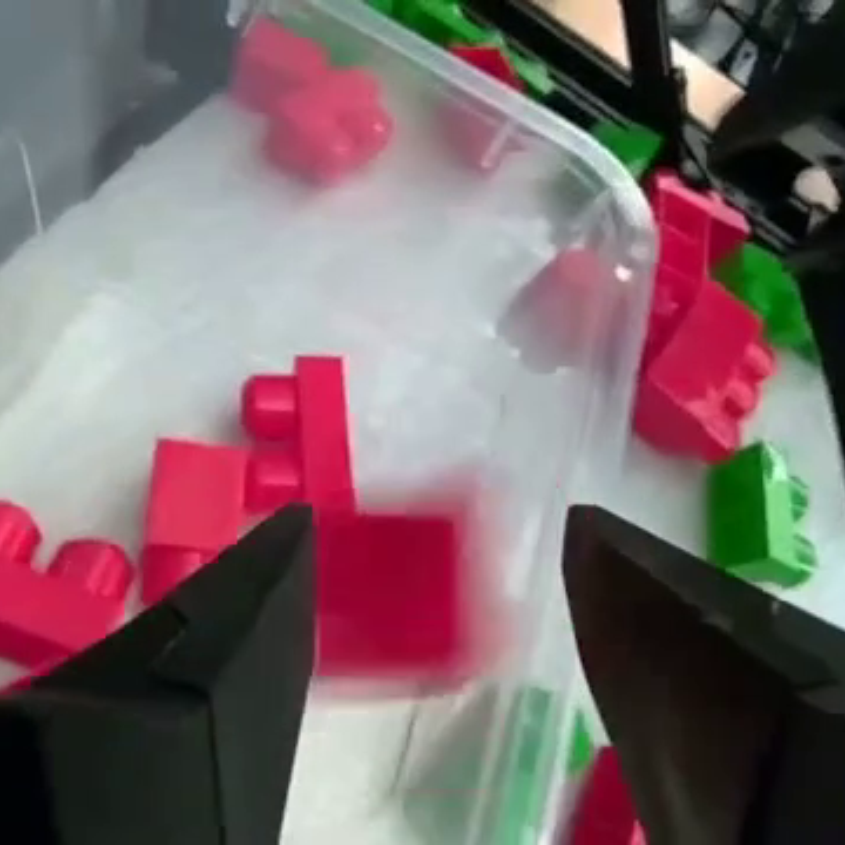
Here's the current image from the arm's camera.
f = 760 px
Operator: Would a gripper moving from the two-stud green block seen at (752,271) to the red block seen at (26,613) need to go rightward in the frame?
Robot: no
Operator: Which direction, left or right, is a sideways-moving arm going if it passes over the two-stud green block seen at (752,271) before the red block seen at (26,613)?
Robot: left
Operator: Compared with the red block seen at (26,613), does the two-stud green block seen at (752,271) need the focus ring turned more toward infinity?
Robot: yes
